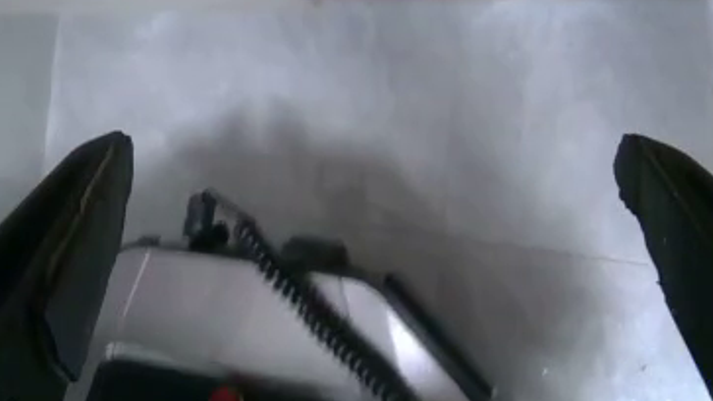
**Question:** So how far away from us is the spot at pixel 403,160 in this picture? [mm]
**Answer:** about 691 millimeters

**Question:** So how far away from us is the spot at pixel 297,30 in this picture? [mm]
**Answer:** about 726 millimeters

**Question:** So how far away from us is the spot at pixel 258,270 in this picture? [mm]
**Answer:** about 519 millimeters

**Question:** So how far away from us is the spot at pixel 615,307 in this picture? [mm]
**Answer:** about 632 millimeters

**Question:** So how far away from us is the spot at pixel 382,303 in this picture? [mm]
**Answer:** about 500 millimeters

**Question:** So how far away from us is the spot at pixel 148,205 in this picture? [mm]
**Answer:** about 799 millimeters

